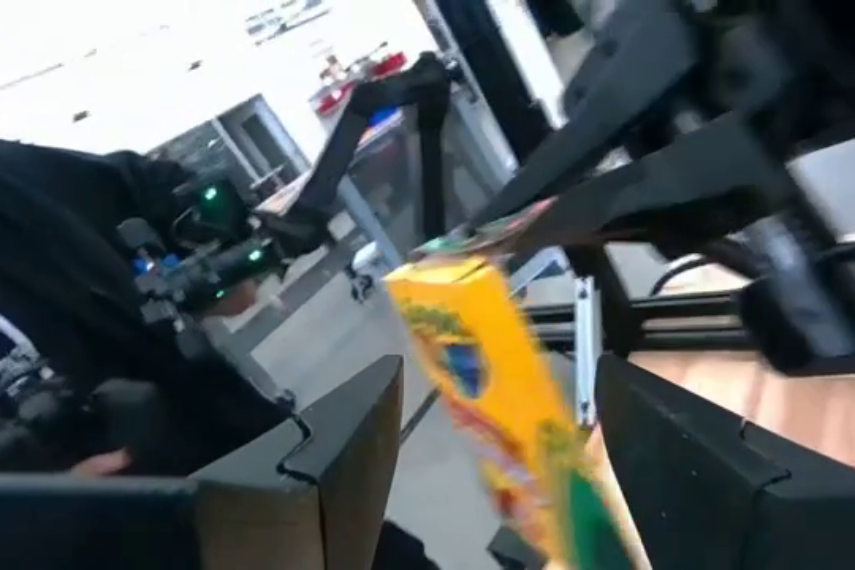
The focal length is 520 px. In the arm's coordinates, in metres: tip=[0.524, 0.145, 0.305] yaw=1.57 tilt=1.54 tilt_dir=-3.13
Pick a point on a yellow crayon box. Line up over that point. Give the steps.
Yellow crayon box: pixel (474, 339)
Going straight down, the gripper lands at: (505, 380)
Error right in the image ≈ -0.003 m
Error up in the image ≈ 0.009 m
Image right, in the arm's axes = (cos(yaw), sin(yaw)) = (cos(1.57), sin(1.57)) = (0.001, 1.000)
Image up, in the arm's axes = (-sin(yaw), cos(yaw)) = (-1.000, 0.001)
Move = error right × image right + error up × image up = -0.003 × (0.001, 1.000) + 0.009 × (-1.000, 0.001) = (-0.009, -0.003) m
Goal = tip + move = (0.524, 0.145) + (-0.009, -0.003) = (0.515, 0.142) m
Length of the move = √((-0.009)² + (-0.003)²) = 0.009 m
Lined up before moving (within 0.02 m)? 0.009 < 0.02, so yes
